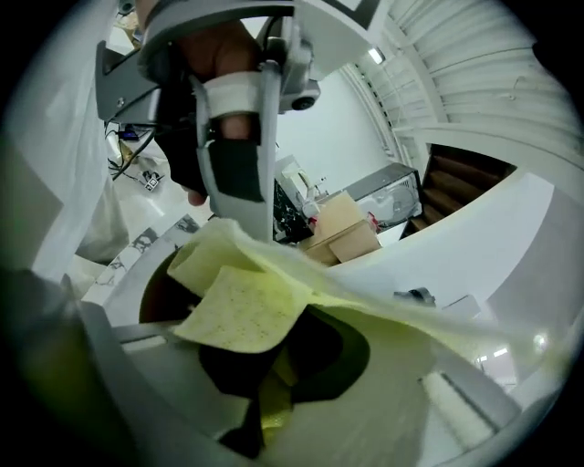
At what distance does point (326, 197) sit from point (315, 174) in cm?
197.6

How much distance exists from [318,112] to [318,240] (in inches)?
111.51

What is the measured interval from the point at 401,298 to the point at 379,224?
110.5 centimetres

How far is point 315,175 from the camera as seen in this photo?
2920mm

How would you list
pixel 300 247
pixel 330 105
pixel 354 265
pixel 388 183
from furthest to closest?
1. pixel 330 105
2. pixel 388 183
3. pixel 300 247
4. pixel 354 265

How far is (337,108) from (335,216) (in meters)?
2.76

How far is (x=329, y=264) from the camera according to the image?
89.1 centimetres

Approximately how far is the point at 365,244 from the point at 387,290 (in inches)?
16.11

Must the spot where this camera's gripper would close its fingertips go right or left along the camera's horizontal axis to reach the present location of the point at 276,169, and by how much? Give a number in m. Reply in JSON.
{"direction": "left", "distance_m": 0.079}

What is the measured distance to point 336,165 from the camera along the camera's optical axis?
2.76 m

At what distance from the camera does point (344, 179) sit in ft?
9.45

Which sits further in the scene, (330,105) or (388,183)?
(330,105)

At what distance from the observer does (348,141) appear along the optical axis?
2.49 metres

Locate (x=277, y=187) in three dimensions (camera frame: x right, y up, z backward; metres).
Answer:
(-0.072, 0.238, -0.738)

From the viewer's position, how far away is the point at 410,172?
1.14 meters

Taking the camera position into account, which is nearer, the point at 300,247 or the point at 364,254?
the point at 364,254

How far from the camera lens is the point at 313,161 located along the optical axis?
277.3cm

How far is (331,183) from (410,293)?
2809 millimetres

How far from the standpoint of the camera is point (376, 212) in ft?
4.54

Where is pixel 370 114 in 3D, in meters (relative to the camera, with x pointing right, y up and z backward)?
(1.658, 2.412, -2.108)

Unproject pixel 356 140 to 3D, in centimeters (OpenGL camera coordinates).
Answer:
(138.3, 192.0, -244.9)

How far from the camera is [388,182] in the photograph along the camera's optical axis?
4.130ft

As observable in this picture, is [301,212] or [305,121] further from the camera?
[305,121]

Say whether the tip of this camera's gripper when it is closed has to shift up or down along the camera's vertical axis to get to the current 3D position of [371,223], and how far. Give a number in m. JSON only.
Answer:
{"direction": "up", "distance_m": 0.112}

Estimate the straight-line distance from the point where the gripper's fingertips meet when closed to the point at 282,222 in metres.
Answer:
0.76

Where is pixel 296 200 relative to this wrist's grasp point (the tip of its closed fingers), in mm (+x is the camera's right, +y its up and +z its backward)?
(39, 246, -754)

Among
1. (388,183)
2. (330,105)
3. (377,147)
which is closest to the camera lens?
(388,183)
